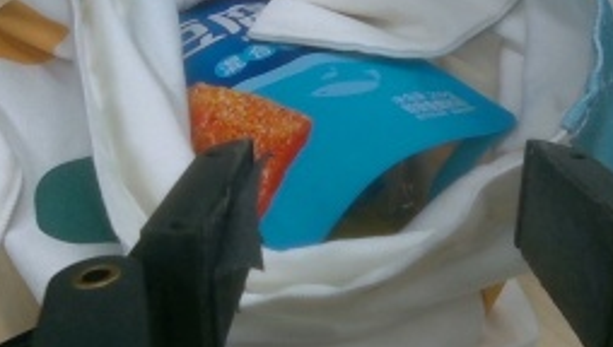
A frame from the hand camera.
Q: How much further from the camera does point (406, 256) appear to be than point (208, 174)?
A: 0.055m.
Q: Pick the nearer of point (488, 227) and point (8, 271).
A: Point (488, 227).
Q: Out of point (119, 201) and point (56, 239), which one is the farther away?
A: Point (56, 239).
Q: Based on this photo, what's the distance between point (8, 271) and point (119, 201)?
A: 0.138m.
Q: Please estimate how far point (459, 121) lies from point (56, 239).
A: 0.159m.
Q: Q: distance between point (406, 256) and point (488, 227)?
A: 0.026m.
Q: If I'm looking through this camera, how far away is point (459, 121)?
A: 0.202m.
